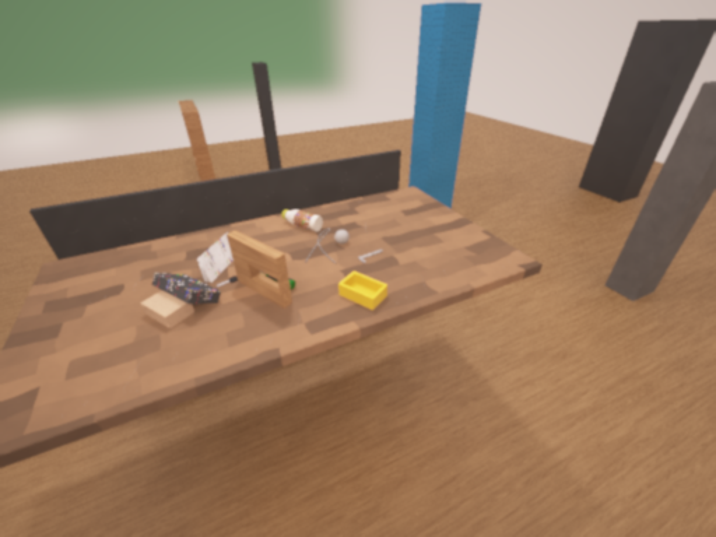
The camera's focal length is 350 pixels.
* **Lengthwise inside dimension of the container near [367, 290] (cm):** 8.1
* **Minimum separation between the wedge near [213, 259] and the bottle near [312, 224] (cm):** 19.2
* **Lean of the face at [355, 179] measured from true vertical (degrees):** 0
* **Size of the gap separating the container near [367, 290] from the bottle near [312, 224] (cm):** 26.9
